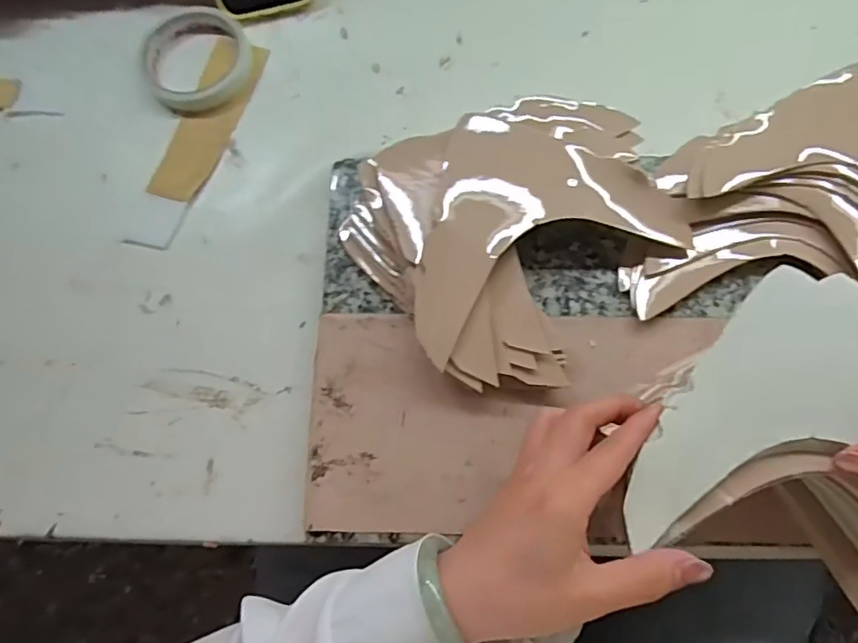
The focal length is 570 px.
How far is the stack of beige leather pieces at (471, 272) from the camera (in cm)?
38.7
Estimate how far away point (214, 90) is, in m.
0.46
